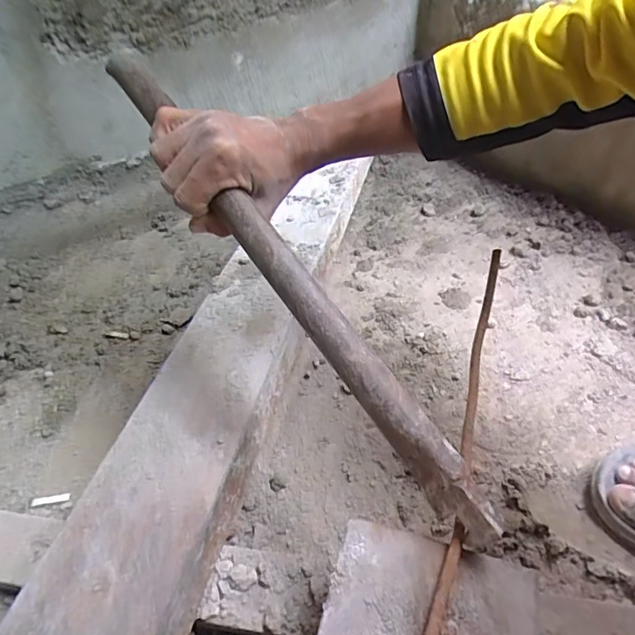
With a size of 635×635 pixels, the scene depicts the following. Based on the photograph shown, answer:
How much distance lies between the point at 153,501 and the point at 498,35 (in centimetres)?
45.9

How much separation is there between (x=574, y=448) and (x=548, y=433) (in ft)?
0.091

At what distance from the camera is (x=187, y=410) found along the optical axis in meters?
0.463

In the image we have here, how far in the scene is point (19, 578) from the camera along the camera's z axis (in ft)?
1.386

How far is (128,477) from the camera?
1.374 feet

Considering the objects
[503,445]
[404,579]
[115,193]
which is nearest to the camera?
[404,579]

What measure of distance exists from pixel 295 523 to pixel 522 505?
0.729ft

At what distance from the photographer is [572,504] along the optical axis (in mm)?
457

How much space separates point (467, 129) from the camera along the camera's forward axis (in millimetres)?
362

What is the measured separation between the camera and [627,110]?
33.0 cm

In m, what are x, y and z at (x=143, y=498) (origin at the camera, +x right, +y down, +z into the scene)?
(-0.150, 0.156, 0.402)

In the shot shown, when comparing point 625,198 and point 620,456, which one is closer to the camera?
point 620,456

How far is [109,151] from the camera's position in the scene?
81.8 centimetres

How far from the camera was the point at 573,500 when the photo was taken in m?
0.460

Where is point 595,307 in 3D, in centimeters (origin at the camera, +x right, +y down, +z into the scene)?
(37.5, -1.3, 63.2)

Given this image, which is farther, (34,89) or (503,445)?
(34,89)

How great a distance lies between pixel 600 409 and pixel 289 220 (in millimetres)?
462

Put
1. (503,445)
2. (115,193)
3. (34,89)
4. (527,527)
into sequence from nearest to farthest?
(527,527)
(503,445)
(34,89)
(115,193)

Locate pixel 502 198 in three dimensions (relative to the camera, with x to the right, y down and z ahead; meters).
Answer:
(0.332, -0.213, 0.839)

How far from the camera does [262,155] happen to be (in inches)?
14.29

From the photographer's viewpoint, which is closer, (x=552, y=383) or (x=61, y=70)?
(x=552, y=383)

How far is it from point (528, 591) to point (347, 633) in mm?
110

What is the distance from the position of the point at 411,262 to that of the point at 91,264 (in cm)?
55.5
